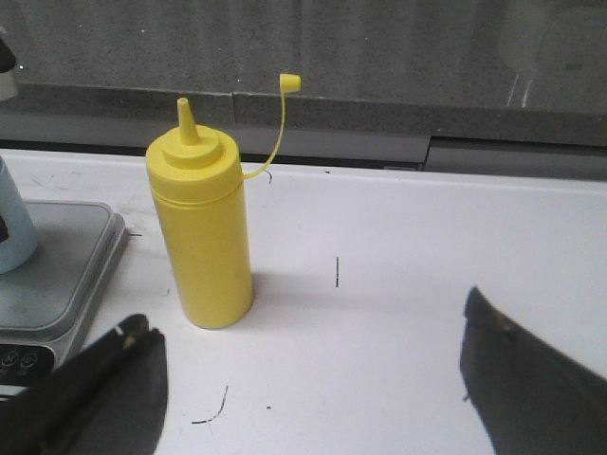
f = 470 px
How far away along the pointing direction is the bottle at [201, 238] from the gripper fingertips in cm? 19.5 cm.
Q: lateral offset of the bottle at [201, 238] from the end effector's fingertips. Give it in cm. About 7.2 cm to the left.
